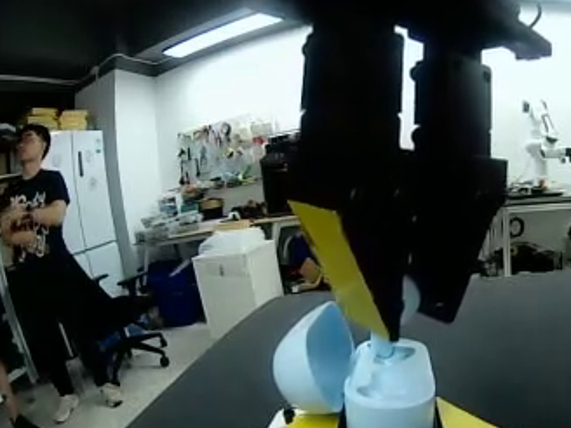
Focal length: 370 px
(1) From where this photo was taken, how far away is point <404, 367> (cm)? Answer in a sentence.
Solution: The camera sees point <404, 367> at a depth of 8.7 centimeters.
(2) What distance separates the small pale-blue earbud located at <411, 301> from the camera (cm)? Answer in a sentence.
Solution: The z-distance from the camera to the small pale-blue earbud located at <411, 301> is 10.2 centimeters.
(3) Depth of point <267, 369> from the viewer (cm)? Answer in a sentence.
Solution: The image puts point <267, 369> at a depth of 42.6 centimeters.
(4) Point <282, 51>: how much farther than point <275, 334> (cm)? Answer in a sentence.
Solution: Subtracting the depth of point <275, 334> from that of point <282, 51> gives 279.7 centimeters.
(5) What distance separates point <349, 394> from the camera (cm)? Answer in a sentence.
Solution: Along the camera's viewing axis, point <349, 394> is 8.7 centimeters out.
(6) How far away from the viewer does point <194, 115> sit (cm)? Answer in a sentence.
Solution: From the lens, point <194, 115> is about 375.2 centimeters away.
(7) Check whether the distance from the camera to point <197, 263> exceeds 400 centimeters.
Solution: No
